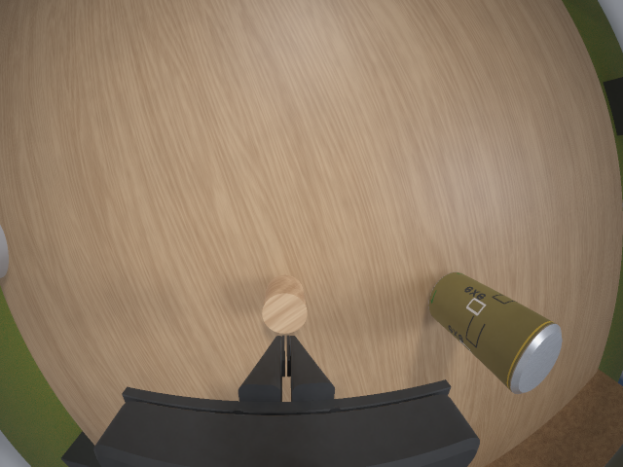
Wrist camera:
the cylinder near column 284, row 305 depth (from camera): 188 millimetres.
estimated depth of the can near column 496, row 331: 148 millimetres.
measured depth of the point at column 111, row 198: 203 millimetres.
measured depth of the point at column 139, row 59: 185 millimetres.
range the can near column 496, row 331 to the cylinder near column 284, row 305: 154 millimetres.
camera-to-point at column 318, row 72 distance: 207 millimetres.
